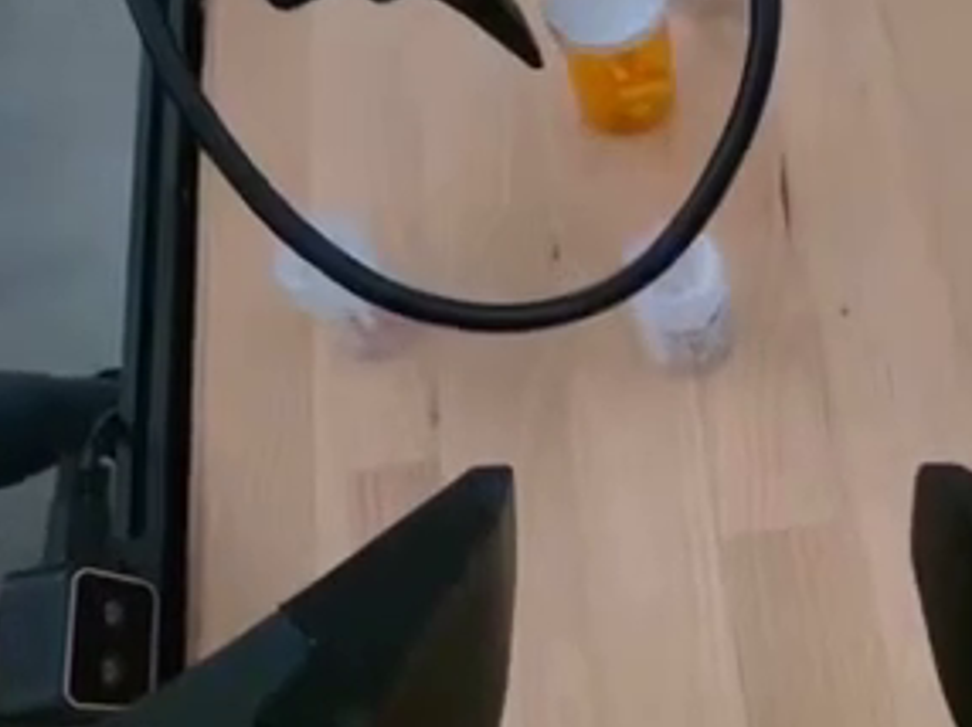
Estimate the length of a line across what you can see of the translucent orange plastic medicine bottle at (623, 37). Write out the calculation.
Physical size ≈ 3.6 cm
Edges: (564, 50), (668, 29)
Size in the image = √((668 - 564)² + (50 - 29)²) = 106 px
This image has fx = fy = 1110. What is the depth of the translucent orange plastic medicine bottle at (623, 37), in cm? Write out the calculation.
Distance from the camera = focal length · physical size / size in the image = 1110 · 3.6 / 106 = 37.7 cm
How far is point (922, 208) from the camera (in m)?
0.41
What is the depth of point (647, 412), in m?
0.39
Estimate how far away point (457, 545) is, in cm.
8.3
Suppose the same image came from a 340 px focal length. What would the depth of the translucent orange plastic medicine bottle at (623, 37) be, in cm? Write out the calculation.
Distance from the camera = focal length · physical size / size in the image = 340 · 3.6 / 106 = 11.5 cm
